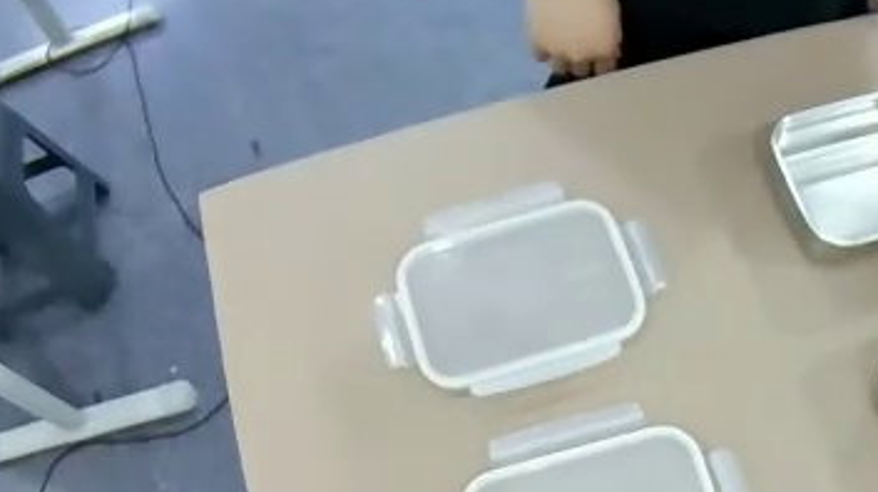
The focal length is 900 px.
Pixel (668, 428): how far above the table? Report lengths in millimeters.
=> 0 millimetres
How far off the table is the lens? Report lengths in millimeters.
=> 673 millimetres
